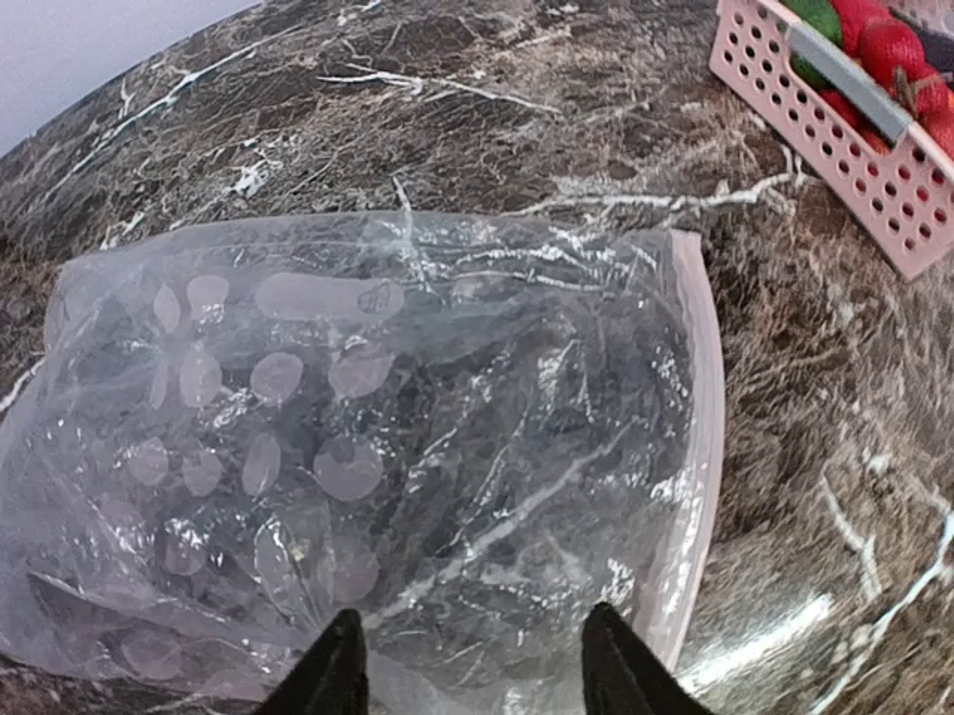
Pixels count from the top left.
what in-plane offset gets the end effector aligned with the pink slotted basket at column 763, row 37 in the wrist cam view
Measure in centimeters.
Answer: 16.9 right, 16.7 up
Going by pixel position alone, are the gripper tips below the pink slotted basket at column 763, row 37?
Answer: yes
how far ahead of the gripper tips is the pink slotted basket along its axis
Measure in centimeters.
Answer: 21.4
